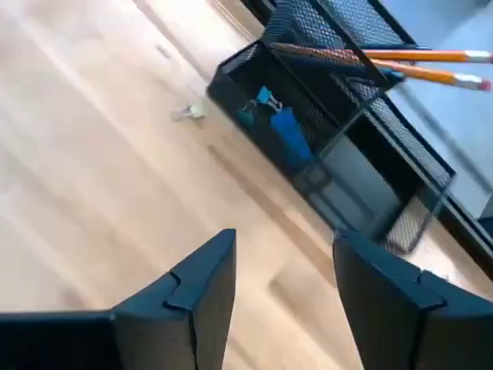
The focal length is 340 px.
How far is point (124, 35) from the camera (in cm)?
26.9
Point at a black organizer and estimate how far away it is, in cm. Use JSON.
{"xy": [371, 178], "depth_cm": 32.1}
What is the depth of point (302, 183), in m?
0.289
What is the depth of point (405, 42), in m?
0.276
